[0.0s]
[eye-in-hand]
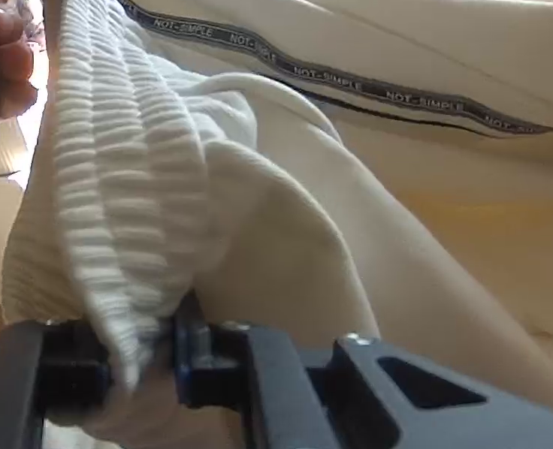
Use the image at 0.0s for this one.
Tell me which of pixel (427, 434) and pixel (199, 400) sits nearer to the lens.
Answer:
pixel (427, 434)
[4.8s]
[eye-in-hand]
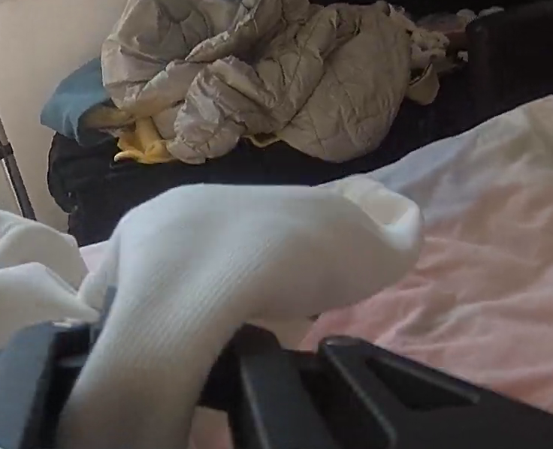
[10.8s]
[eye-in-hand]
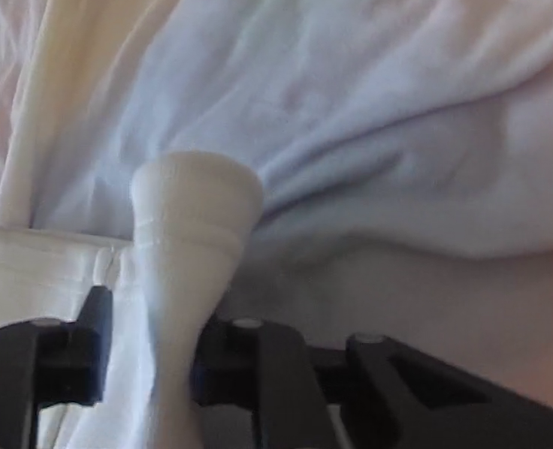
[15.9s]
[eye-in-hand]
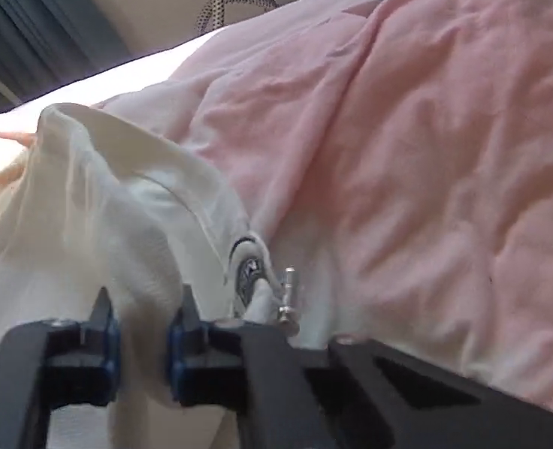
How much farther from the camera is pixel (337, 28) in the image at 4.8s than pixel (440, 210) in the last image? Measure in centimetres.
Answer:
83.2 cm
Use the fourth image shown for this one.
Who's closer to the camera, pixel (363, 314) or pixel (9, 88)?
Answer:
pixel (363, 314)
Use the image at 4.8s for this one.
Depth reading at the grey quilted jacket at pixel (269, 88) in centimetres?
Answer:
105.4 cm
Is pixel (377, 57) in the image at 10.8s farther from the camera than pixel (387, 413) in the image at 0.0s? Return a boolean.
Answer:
true
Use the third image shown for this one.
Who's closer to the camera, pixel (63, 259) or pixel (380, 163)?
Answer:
pixel (380, 163)
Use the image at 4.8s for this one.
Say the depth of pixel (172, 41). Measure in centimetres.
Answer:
116.3 cm
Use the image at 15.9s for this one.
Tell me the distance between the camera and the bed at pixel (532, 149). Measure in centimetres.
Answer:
23.8 cm
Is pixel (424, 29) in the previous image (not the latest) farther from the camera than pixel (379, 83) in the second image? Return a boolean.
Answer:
false
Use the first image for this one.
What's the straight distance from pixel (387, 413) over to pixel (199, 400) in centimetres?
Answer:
3.7 cm
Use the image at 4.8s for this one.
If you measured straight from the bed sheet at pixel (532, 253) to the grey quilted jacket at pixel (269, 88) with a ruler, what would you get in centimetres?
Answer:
72.5 cm
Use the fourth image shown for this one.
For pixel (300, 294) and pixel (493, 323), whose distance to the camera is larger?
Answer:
pixel (300, 294)
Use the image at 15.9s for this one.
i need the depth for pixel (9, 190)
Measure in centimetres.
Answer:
34.3 cm
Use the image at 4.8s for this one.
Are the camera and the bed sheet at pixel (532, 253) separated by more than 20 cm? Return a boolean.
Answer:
true
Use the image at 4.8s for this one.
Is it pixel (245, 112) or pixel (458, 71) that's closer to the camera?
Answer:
pixel (245, 112)
